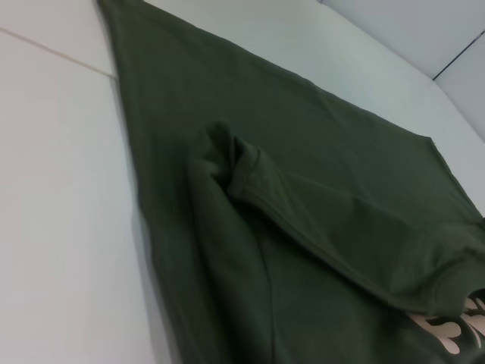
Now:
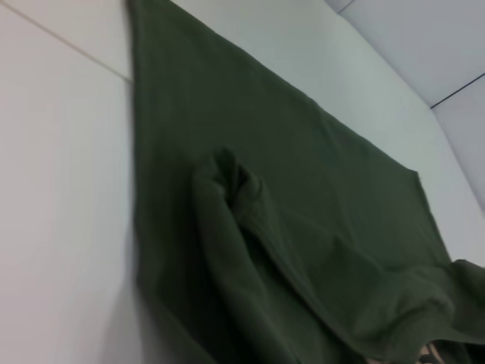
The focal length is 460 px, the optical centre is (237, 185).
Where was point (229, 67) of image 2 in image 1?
[215, 57]
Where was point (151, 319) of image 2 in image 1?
[170, 297]
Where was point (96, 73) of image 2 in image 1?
[78, 73]
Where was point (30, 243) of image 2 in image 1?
[31, 233]
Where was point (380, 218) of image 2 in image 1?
[398, 184]
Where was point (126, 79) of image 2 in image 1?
[110, 76]
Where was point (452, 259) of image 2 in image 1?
[484, 218]
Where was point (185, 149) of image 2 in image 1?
[181, 134]
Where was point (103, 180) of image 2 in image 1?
[99, 169]
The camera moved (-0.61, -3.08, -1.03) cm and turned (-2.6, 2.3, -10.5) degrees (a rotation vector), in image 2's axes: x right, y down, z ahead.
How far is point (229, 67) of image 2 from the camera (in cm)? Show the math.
Match in image 1: (215, 57)
Lens distortion: small
With the camera's turn undone = (215, 57) rotated by (2.6, -2.3, 10.5) degrees = (222, 30)
Parallax in y = 30 - 67 = -37 px
Pixels from centre = 30 - 185 = -155 px
Depth = (focal length · move down - pixels from centre · move ahead) / parallax = (460 · (-3.08) - (-155) · (-1.03)) / (-37) = (-1416.8 - 159.65) / (-37) = -1576.45 / (-37) = 42.6 cm
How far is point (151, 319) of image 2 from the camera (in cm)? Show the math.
Match in image 1: (170, 297)
Lens distortion: small
With the camera's turn undone = (170, 297) rotated by (2.6, -2.3, 10.5) degrees = (134, 260)
Parallax in y = 260 - 319 = -59 px
Pixels from centre = 260 - 185 = 75 px
Depth = (focal length · move down - pixels from centre · move ahead) / parallax = (460 · (-3.08) - 75 · (-1.03)) / (-59) = (-1416.8 - (-77.25)) / (-59) = -1339.55 / (-59) = 22.7 cm
